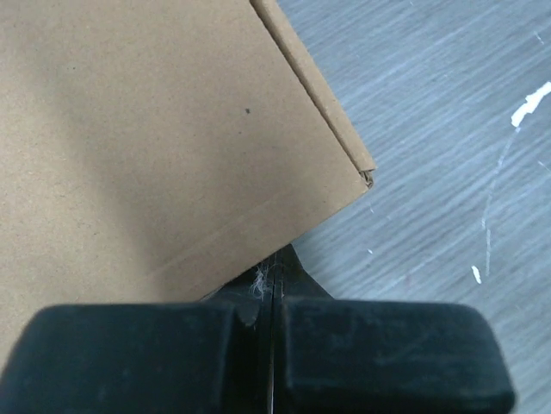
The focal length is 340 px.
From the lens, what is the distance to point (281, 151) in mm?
108

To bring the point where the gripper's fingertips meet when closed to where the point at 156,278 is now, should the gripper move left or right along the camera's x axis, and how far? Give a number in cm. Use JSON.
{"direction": "left", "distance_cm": 3.5}

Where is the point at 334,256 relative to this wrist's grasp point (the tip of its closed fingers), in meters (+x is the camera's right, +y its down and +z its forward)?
(0.029, 0.005, 0.004)

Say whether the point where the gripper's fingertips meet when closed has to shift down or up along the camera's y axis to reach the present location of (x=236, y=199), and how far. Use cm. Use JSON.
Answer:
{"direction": "up", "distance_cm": 2.0}

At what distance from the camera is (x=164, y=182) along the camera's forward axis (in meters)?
0.107

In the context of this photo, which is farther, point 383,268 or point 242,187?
point 383,268

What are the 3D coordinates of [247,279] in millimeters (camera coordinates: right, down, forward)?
(-8, 21, 100)

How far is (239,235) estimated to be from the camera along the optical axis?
106 mm

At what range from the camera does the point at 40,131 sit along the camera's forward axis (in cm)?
11.0

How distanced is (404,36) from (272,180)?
11.4 centimetres

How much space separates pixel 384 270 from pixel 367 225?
0.022 meters

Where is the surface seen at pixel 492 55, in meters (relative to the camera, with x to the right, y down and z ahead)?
(0.109, -0.077, 0.168)

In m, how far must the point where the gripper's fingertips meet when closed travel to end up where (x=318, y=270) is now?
0.025

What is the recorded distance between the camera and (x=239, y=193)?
0.107 metres

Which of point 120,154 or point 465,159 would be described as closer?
point 120,154

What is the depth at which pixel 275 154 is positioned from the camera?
0.354 ft

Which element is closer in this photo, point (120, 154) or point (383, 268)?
point (120, 154)

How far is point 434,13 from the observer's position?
166mm

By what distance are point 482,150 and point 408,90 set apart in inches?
1.85

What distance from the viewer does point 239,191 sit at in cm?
10.7

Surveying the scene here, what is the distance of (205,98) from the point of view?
110mm

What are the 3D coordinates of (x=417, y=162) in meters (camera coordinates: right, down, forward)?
(0.068, -0.022, 0.161)

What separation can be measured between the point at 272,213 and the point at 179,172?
3.2cm

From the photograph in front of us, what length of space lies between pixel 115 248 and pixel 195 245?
0.084ft
